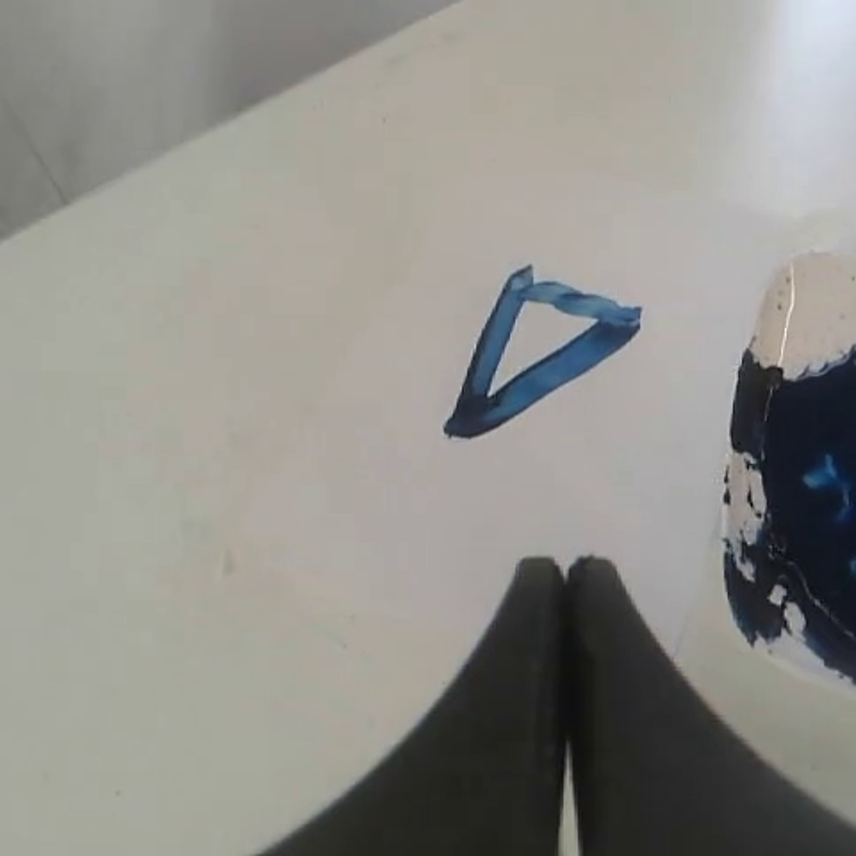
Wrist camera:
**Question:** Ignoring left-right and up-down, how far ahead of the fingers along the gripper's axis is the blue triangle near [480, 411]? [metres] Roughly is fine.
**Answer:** 0.32

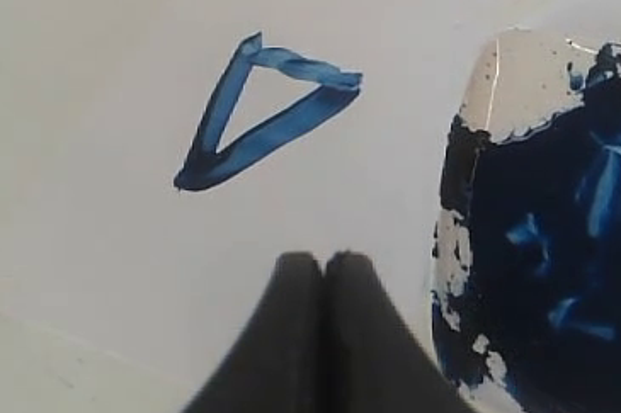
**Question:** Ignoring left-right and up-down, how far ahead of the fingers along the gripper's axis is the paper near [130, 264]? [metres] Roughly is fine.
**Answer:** 0.27

